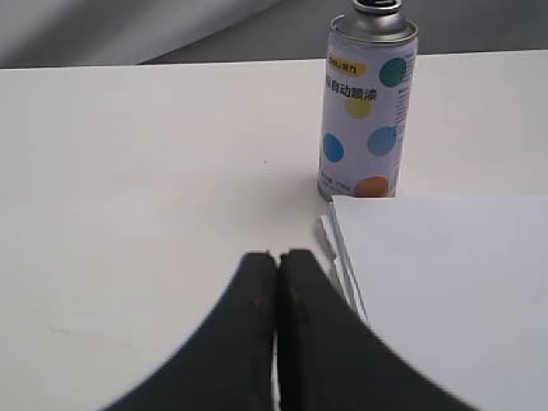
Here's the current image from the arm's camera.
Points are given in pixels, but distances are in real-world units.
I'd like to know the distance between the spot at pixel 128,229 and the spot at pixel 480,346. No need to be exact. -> It's about 24 centimeters.
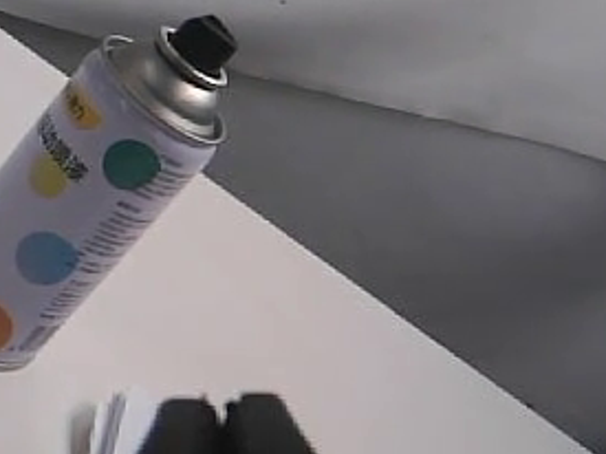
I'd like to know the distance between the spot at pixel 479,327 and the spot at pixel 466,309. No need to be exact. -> It's about 3 centimeters.
